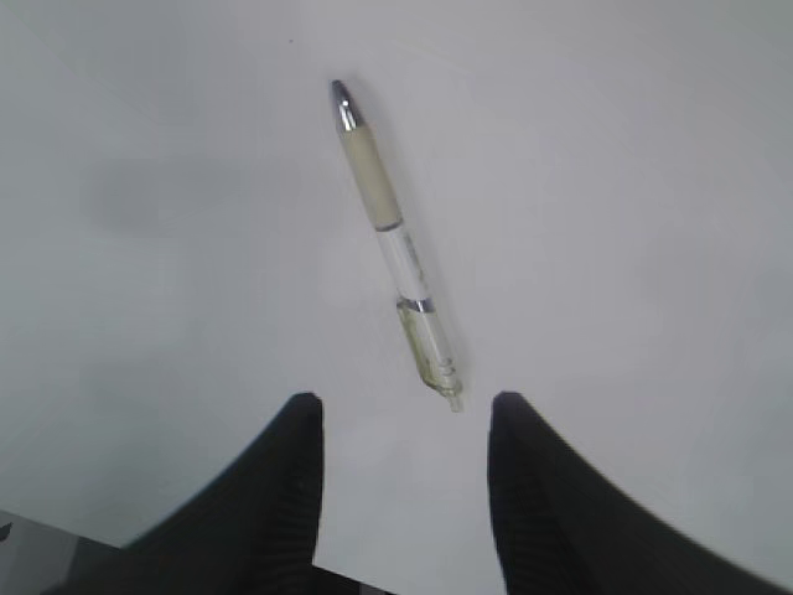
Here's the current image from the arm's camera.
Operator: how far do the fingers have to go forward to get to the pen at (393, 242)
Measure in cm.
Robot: 12.1 cm in the pointing direction.
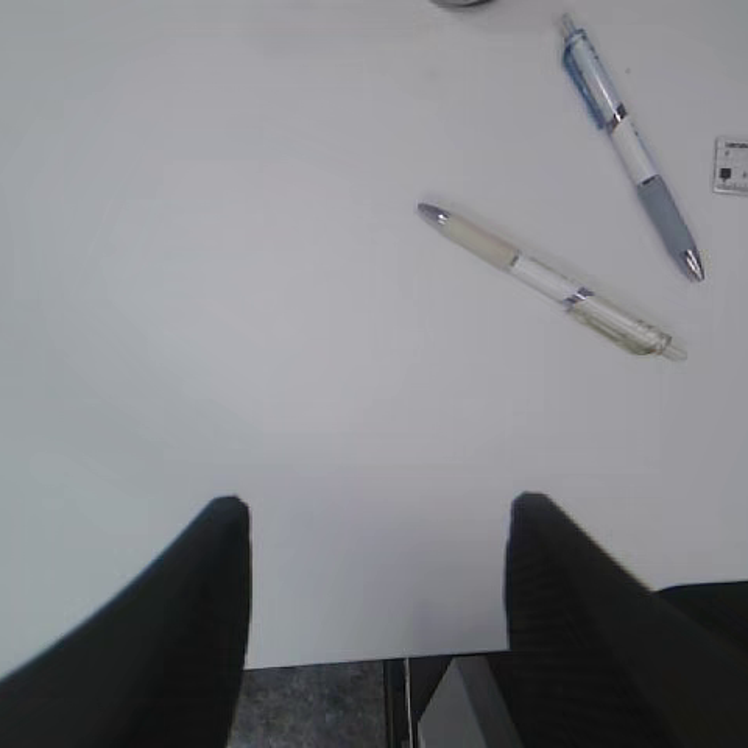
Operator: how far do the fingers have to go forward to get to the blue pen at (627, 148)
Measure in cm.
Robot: 29.0 cm in the pointing direction.
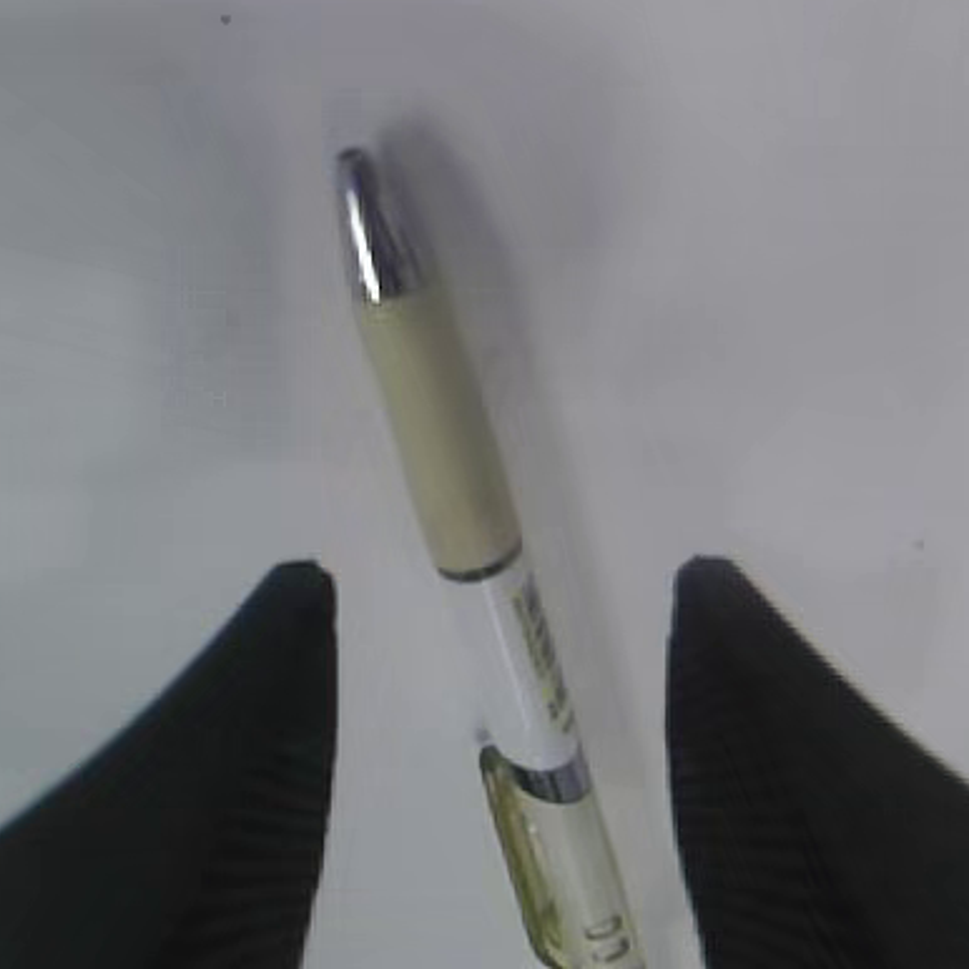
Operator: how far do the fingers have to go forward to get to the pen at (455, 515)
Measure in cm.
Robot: 3.1 cm in the pointing direction.
